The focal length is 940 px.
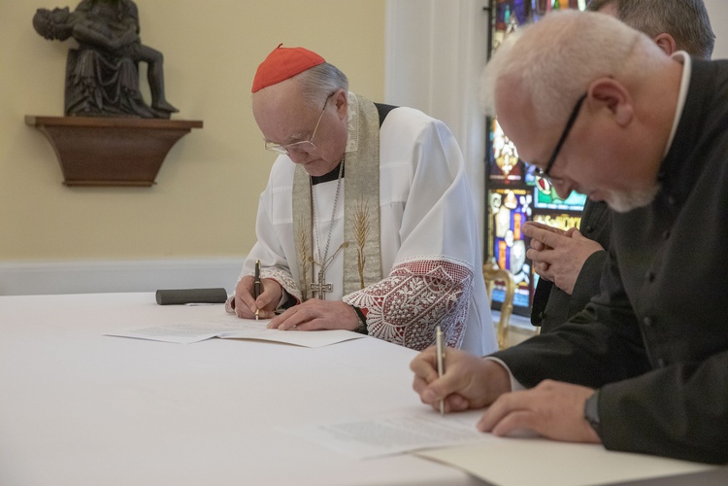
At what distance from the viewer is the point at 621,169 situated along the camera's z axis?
6.13 feet

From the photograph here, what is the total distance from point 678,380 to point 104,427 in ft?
3.76

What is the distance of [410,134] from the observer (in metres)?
3.88

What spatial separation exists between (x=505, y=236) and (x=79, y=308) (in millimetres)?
3413

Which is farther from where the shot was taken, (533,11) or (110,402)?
(533,11)

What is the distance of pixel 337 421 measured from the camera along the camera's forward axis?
1960mm

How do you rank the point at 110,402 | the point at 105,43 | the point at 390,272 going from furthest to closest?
the point at 105,43 → the point at 390,272 → the point at 110,402

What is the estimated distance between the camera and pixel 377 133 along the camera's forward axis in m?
3.96

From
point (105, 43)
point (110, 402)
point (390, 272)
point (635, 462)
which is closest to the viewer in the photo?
point (635, 462)

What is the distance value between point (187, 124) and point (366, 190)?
257cm

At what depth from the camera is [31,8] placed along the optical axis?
5855 mm

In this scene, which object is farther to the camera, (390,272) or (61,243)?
(61,243)

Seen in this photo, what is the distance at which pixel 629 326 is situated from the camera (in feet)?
7.46

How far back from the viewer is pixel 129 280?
243 inches

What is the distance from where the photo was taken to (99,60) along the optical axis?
19.2ft

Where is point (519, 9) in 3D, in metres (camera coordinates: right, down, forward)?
(1.05, -1.57, 6.30)

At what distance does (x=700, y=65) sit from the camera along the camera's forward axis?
1.88m

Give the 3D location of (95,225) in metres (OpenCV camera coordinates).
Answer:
(-1.74, -0.12, 6.10)

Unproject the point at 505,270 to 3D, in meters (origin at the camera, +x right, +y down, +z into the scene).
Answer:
(0.91, 0.18, 6.04)

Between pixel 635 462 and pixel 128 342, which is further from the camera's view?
pixel 128 342

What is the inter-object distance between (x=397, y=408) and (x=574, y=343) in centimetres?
49

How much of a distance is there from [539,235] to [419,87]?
13.0 feet

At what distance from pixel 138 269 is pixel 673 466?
498cm
